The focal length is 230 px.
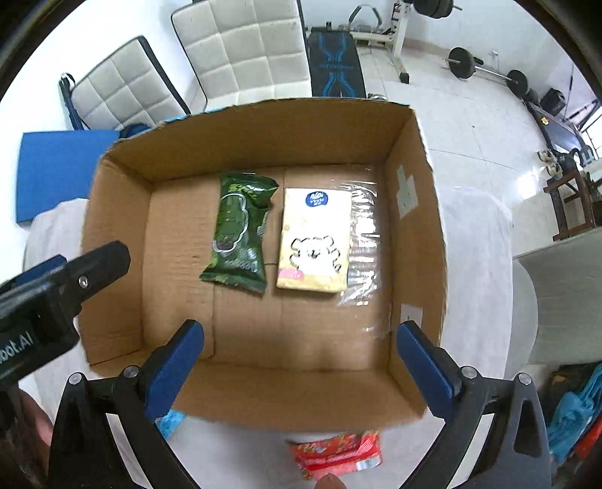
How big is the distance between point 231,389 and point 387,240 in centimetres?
21.8

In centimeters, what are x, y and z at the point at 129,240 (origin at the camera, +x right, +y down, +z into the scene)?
(-22.0, -1.8, 24.2)

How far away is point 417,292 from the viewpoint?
0.563 ft

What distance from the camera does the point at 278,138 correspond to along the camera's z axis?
211 millimetres

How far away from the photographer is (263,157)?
243mm

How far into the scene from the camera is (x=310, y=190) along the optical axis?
0.208 m

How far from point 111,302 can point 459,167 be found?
143.3 centimetres

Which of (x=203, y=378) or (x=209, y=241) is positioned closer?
(x=203, y=378)

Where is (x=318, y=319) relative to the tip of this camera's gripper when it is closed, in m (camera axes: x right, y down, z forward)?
(0.019, 0.033, 0.112)

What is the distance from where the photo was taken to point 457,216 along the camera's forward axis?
0.243 meters

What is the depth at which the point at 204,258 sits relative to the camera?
0.854ft

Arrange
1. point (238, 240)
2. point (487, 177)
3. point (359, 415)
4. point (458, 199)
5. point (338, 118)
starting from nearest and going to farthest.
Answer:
1. point (359, 415)
2. point (338, 118)
3. point (238, 240)
4. point (458, 199)
5. point (487, 177)

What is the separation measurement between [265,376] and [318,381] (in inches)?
2.14

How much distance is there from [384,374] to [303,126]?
25.7 cm

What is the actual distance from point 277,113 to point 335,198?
3.62 inches

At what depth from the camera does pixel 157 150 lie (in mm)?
203

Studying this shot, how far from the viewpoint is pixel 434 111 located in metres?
1.042

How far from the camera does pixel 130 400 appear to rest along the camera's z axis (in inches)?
1.82

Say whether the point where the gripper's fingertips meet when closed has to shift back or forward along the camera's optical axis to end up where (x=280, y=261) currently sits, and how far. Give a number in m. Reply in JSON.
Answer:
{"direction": "forward", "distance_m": 0.078}

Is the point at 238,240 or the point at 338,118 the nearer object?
the point at 338,118

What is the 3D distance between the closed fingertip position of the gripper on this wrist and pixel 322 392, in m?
0.102

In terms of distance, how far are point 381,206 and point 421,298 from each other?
0.400 feet

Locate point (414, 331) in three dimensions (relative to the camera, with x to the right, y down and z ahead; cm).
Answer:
(5.0, 3.4, 9.0)

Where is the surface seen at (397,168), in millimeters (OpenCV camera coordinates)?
(96, -85, 205)

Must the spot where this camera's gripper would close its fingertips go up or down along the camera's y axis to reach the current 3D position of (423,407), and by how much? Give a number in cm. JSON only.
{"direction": "down", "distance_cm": 7.3}

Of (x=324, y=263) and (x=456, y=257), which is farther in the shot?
(x=456, y=257)

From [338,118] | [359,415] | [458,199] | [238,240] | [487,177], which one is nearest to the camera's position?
[359,415]
